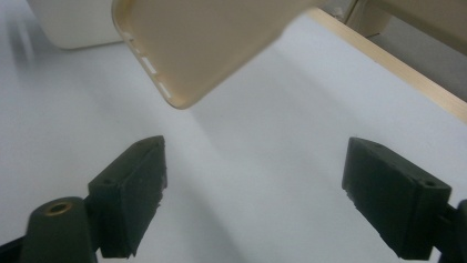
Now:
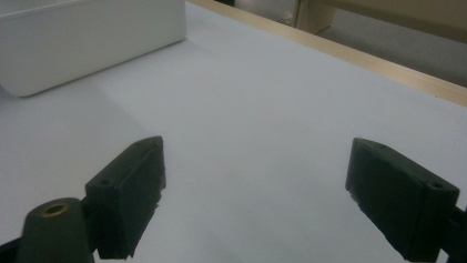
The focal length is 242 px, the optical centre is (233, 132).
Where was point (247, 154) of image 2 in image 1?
[301, 181]
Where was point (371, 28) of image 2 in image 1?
[423, 45]
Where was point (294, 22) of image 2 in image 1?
[345, 20]
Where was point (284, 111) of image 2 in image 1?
[346, 137]
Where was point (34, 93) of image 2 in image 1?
[77, 48]
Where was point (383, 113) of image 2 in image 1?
[460, 168]
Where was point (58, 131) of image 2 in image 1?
[96, 99]
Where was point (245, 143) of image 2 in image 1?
[299, 166]
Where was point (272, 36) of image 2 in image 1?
[340, 40]
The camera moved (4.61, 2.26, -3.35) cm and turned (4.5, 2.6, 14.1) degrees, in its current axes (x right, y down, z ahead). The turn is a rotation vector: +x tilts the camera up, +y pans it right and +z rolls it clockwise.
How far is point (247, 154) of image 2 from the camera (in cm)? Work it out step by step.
Match in image 1: (301, 181)
Lens distortion: small
Corrected for the turn = (301, 181) rotated by (-4.5, -2.6, -14.1) degrees = (303, 183)
Disparity in x = 303 - 247 = 56 px
Pixels from centre = 303 - 233 = 70 px
Depth = (focal length * move right - pixels from centre * move ahead) / disparity = (242 * 4.61 - 70 * (-3.35)) / 56 = (1115.62 - (-234.5)) / 56 = 1350.12 / 56 = 24.1 cm
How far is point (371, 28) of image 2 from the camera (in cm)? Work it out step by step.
Match in image 1: (423, 45)
Lens distortion: small
Corrected for the turn = (423, 45) rotated by (-4.5, -2.6, -14.1) degrees = (378, 29)
Disparity in x = 378 - 371 = 7 px, too small to triangulate
Estimated depth ~ 211.9 cm
